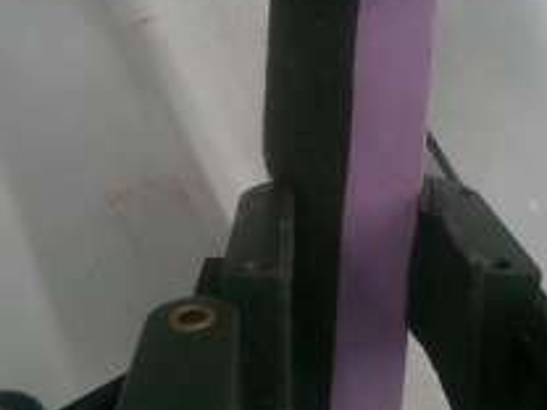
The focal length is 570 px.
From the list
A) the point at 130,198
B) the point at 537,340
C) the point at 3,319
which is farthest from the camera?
the point at 130,198

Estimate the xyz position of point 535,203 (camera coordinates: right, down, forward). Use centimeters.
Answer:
(9.0, 0.0, 19.1)

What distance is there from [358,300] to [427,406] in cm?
11.0

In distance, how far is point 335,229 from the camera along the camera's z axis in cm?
9.2

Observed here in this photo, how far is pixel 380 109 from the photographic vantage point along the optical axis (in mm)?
84

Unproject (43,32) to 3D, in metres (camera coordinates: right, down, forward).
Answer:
(-0.081, -0.061, 0.206)

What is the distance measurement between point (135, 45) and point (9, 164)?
70 millimetres

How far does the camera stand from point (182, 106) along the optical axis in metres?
0.212

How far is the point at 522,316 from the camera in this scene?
0.070 metres

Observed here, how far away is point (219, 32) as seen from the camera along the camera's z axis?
0.240 m

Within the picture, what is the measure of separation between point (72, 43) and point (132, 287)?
0.096 m

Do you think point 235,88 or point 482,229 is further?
point 235,88

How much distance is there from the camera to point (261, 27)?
0.251 meters

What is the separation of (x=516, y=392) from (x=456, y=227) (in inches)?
0.91

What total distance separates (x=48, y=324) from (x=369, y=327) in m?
0.099

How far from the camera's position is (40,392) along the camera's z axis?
14.8 cm

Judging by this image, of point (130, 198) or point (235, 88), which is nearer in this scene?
point (130, 198)

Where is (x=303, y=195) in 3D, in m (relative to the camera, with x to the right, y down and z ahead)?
(0.005, -0.002, 0.093)

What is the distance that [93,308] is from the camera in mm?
163

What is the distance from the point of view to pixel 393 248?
9.1 centimetres

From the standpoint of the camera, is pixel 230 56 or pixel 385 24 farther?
pixel 230 56

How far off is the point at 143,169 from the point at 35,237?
41 millimetres

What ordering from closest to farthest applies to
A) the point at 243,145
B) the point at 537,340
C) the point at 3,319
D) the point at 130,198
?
1. the point at 537,340
2. the point at 3,319
3. the point at 130,198
4. the point at 243,145
